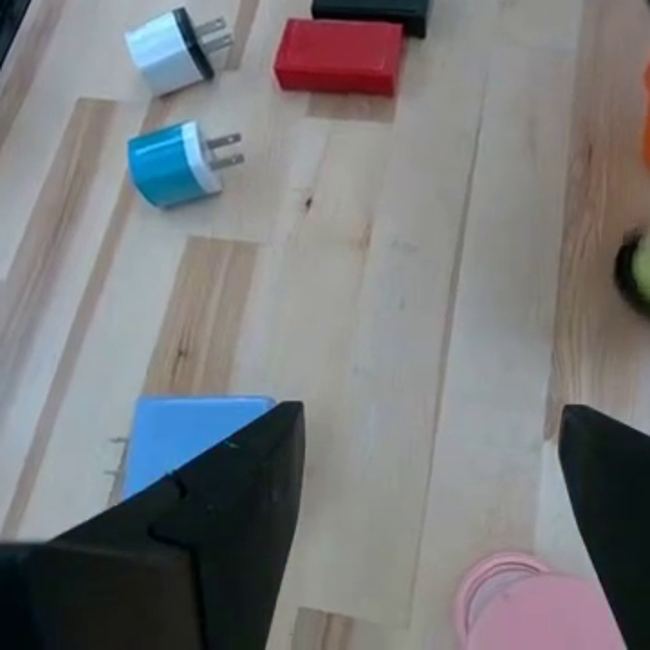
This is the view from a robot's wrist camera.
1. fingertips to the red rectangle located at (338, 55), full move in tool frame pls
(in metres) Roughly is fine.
Left 0.03 m, up 0.08 m, forward 0.23 m.
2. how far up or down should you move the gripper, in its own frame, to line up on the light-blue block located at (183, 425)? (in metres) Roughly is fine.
Down 0.06 m.
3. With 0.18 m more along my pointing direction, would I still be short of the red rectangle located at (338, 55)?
Yep.
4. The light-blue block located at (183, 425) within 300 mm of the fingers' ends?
Yep.
